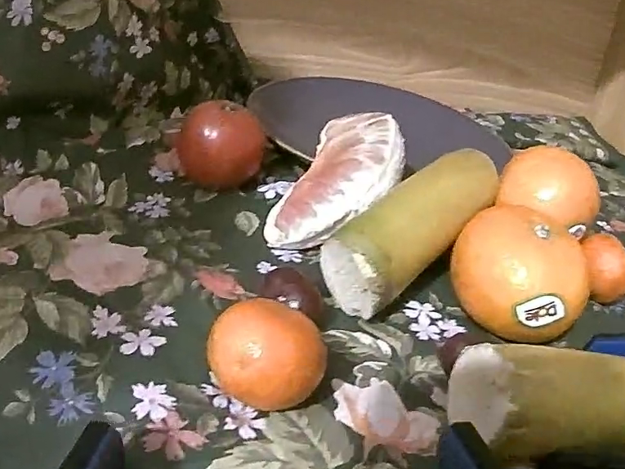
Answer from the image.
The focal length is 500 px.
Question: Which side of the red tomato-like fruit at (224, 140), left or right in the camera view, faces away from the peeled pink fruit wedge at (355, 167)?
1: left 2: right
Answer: 1

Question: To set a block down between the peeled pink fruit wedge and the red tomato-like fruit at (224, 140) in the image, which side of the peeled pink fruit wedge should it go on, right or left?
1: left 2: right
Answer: 1

